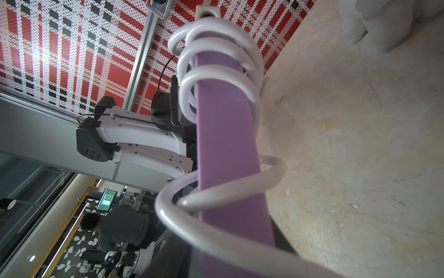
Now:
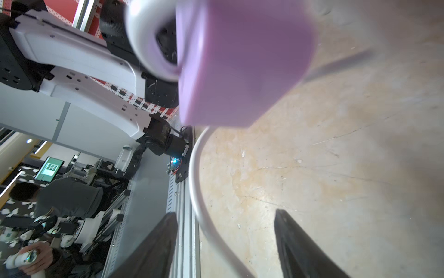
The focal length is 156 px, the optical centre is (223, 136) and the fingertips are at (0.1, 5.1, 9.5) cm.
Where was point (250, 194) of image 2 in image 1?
[303, 240]
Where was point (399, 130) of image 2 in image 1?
out of view
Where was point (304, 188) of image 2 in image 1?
[368, 239]
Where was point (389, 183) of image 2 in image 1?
out of view
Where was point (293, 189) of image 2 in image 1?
[354, 239]
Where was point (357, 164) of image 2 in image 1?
[431, 217]
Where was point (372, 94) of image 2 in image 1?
[433, 132]
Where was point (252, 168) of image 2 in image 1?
[301, 210]
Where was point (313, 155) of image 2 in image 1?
[371, 200]
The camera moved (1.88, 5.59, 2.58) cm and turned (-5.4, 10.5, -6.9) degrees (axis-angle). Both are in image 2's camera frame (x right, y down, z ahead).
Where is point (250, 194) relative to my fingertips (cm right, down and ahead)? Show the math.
In image 1: (303, 240)
Lens distortion: small, but non-square pixels can throw off triangulation
Depth by eye ≈ 27.6 cm
Right of the camera ≈ 4.8 cm
Down from the camera ≈ 9.6 cm
From the fingertips = (right, down, depth) − fingertips = (4.8, 9.6, 27.6) − (0.1, 5.1, 9.5) = (4.7, 4.5, 18.1) cm
Is that point where the fingertips would close? no
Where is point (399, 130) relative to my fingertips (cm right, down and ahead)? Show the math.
In image 1: out of view, so can't triangulate
Depth by eye ≈ 17.2 cm
Right of the camera ≈ 19.6 cm
Down from the camera ≈ -0.6 cm
From the fingertips = (right, down, depth) − fingertips = (19.6, -0.6, 17.2) − (0.1, 5.1, 9.5) = (19.5, -5.7, 7.7) cm
Is that point where the fingertips would close? no
